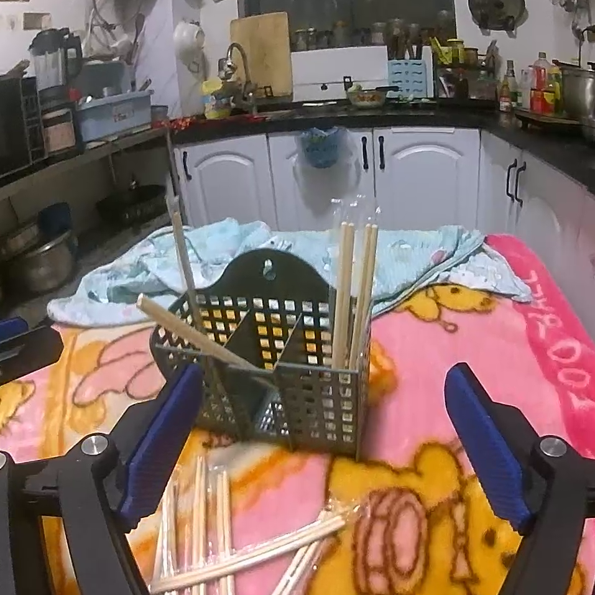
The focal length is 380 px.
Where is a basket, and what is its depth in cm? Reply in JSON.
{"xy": [266, 312], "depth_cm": 33.7}
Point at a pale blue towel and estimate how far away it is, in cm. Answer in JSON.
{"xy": [411, 258], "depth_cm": 57.2}
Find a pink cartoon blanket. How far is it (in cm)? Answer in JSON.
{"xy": [401, 590], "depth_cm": 18.9}
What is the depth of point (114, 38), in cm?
139.5
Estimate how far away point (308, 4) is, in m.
1.730
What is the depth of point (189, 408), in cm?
10.6
